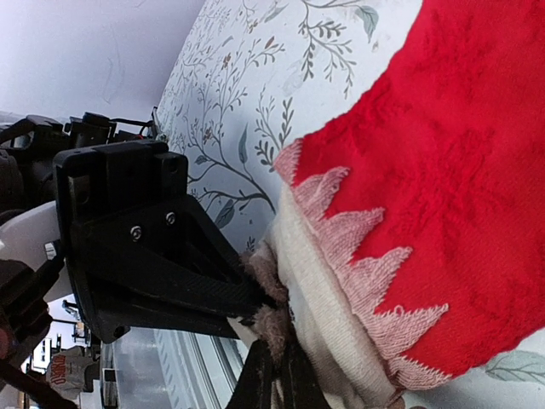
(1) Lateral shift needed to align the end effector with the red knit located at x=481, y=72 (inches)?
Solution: right by 1.9 in
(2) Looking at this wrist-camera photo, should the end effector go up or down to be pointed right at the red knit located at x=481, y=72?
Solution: up
